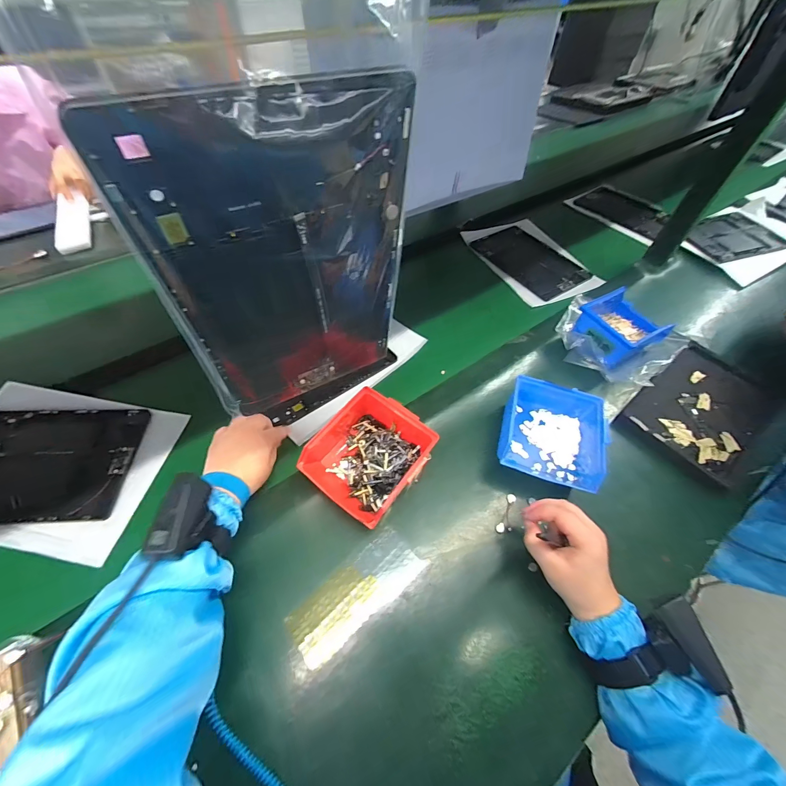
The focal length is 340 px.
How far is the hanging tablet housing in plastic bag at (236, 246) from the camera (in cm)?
24.6
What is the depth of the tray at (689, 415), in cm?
51.3
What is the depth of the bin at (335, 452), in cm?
43.7
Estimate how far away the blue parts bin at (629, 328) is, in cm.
57.9
